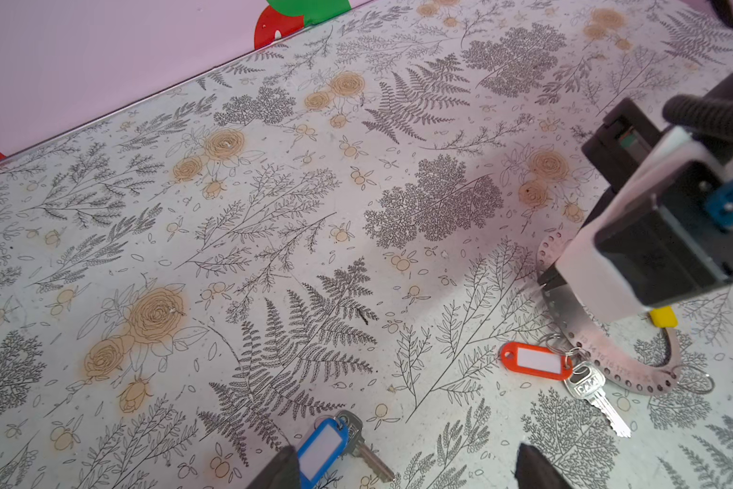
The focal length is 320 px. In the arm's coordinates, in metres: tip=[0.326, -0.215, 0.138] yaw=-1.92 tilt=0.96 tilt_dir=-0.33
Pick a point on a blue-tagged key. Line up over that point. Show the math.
Blue-tagged key: at (324, 446)
Going straight down, the gripper lands at: (412, 463)
Gap right in the picture ≈ -0.057 m
Gap up in the picture ≈ 0.010 m
Picture right, in the arm's axes = (cos(yaw), sin(yaw)) = (cos(-1.92), sin(-1.92)) = (-0.342, -0.940)
Picture up, in the arm's axes = (-sin(yaw), cos(yaw)) = (0.940, -0.342)
Move = gap right × picture right + gap up × picture up = -0.057 × (-0.342, -0.940) + 0.010 × (0.940, -0.342) = (0.029, 0.050) m
Target = tip + move = (0.326, -0.215) + (0.029, 0.050) = (0.355, -0.165) m
Distance to move = √(0.029² + 0.050²) = 0.058 m
Lined up before the move (within 0.02 m)? 0.058 ≥ 0.02, so no
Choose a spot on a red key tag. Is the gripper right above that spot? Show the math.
Red key tag: at (527, 359)
Going straight down, the gripper lands at: (412, 463)
Gap right in the picture ≈ 0.085 m
Gap up in the picture ≈ 0.062 m
Picture right, in the arm's axes = (cos(yaw), sin(yaw)) = (cos(-1.92), sin(-1.92)) = (-0.342, -0.940)
Picture up, in the arm's axes = (-sin(yaw), cos(yaw)) = (0.940, -0.342)
Move = gap right × picture right + gap up × picture up = 0.085 × (-0.342, -0.940) + 0.062 × (0.940, -0.342) = (0.029, -0.101) m
Target = tip + move = (0.326, -0.215) + (0.029, -0.101) = (0.355, -0.316) m
Distance to move = √(0.029² + (-0.101)²) = 0.105 m
Lined up (within 0.02 m)? 0.105 ≥ 0.02, so no
